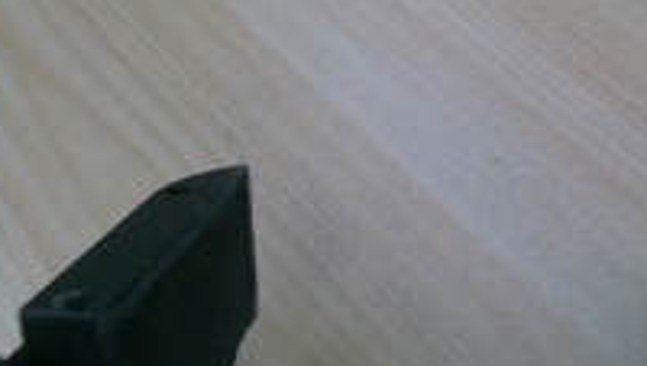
Question: Let me know the depth of the spot at (x=367, y=108). I need it in inches. No need to be exact. Answer in JSON.
Answer: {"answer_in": 5}

Question: camera to the spot at (x=635, y=8) longer than camera to the spot at (x=583, y=315)? Answer in JSON.
Answer: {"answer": true}

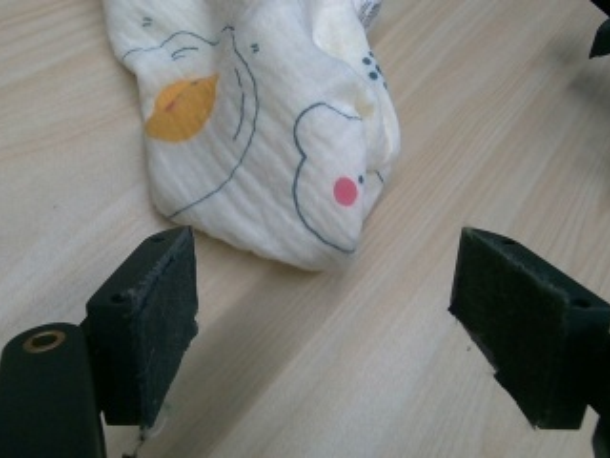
Question: Let me know the depth of the spot at (x=107, y=50). I need it in inches. No need to be exact. Answer in JSON.
Answer: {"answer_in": 7}

Question: camera to the spot at (x=86, y=210) longer than camera to the spot at (x=462, y=168)? Answer in JSON.
Answer: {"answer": false}

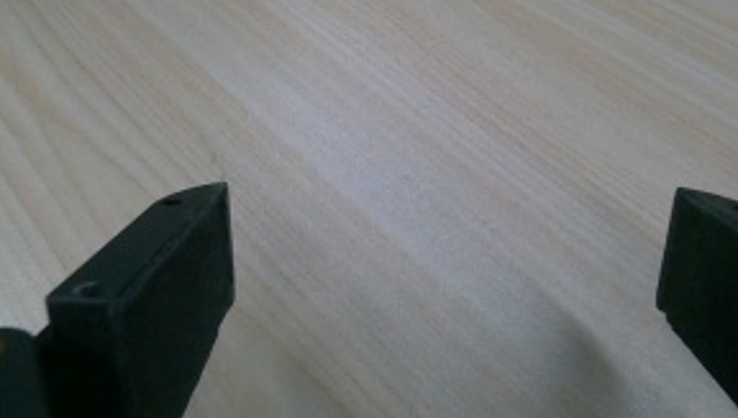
Question: Let me know the depth of the spot at (x=634, y=126). I need it in inches. No need to be exact. Answer in JSON.
Answer: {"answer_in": 6}

Question: camera to the spot at (x=160, y=70) longer than camera to the spot at (x=685, y=360)? Answer in JSON.
Answer: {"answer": true}

